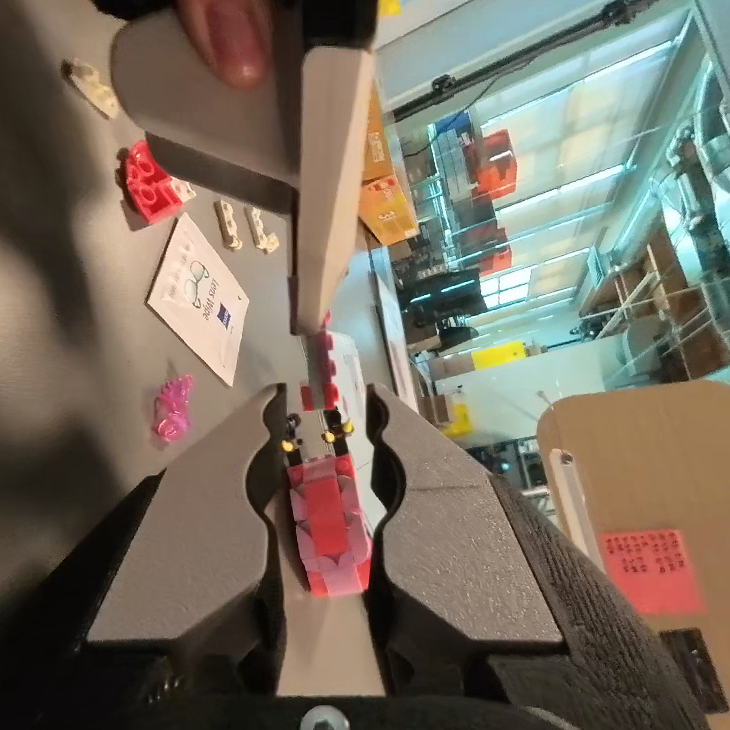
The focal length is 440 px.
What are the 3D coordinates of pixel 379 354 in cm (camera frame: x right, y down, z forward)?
(1.4, -0.6, 51.5)

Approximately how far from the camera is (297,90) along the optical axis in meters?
0.112

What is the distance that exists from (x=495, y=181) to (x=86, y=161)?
14.884 ft

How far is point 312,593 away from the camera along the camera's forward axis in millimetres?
198

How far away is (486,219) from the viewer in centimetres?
492.7

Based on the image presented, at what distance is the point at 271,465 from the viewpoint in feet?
0.345

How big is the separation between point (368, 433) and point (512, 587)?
6.4cm

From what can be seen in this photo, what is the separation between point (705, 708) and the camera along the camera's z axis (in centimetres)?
38.4

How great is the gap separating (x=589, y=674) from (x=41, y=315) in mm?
138

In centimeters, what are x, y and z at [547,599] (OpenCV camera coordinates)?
(2.8, 3.7, 6.7)

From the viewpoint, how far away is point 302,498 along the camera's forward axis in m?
0.200

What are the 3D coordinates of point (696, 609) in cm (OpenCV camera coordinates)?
(31.8, 23.9, 42.2)

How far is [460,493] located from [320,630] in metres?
0.163

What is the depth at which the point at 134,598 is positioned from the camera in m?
0.062

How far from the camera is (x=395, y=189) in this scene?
0.527 metres

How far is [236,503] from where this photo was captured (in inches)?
3.25
